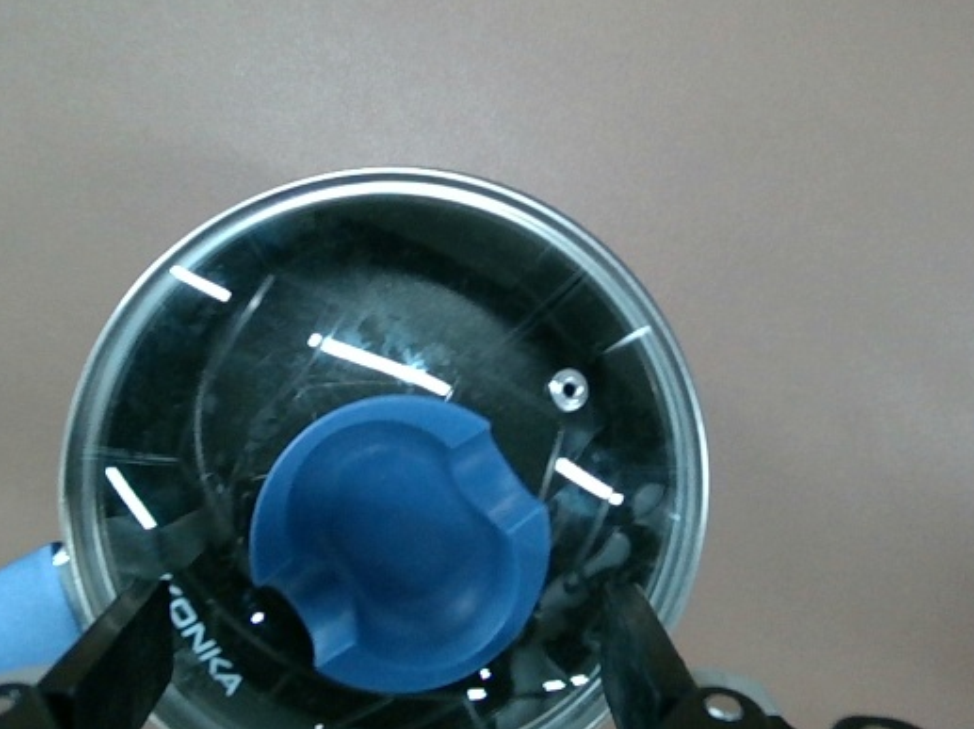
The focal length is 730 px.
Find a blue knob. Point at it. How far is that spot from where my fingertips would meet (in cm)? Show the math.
Where the fingertips would meet: pixel (389, 596), depth ≈ 16.4 cm
Blue knob: pixel (402, 537), depth ≈ 15.3 cm
Forward = object depth - fingertip depth = 15.3 - 16.4 = -1.1 cm
Right of the fingertips ≈ 0.3 cm
Down from the fingertips ≈ -1.7 cm
Distance = sqrt(forward^2 + right^2 + down^2) = sqrt((-1.1)^2 + 0.3^2 + (-1.7)^2) = 2.0 cm
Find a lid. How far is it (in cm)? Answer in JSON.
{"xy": [389, 417], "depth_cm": 14.4}
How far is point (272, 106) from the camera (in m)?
0.27
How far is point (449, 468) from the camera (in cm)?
15.1
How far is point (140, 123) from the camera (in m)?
0.27
